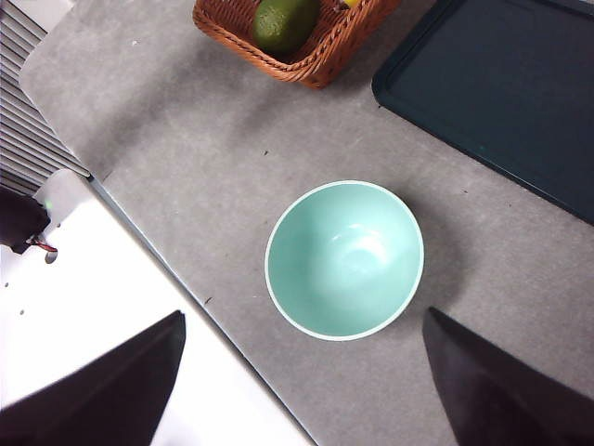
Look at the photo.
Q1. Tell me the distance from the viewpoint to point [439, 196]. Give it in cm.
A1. 35.1 cm.

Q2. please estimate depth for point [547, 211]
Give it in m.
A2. 0.317 m.

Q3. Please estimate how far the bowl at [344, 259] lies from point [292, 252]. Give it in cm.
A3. 4.6 cm.

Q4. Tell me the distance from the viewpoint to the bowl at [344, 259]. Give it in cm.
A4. 35.7 cm.

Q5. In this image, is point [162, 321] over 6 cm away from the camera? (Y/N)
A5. Y.

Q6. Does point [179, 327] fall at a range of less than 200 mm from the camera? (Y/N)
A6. Y.

